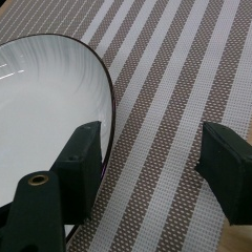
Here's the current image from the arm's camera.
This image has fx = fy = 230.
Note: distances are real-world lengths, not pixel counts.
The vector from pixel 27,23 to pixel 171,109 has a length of 204 mm.
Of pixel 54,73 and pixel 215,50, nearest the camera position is pixel 215,50.
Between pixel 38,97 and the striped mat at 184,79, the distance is 116 mm.
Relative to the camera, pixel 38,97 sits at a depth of 187 mm.
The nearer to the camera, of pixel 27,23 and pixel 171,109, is pixel 171,109.
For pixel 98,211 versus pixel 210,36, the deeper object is pixel 210,36.
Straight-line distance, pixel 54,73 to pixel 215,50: 121 mm.
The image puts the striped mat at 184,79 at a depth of 150 mm.
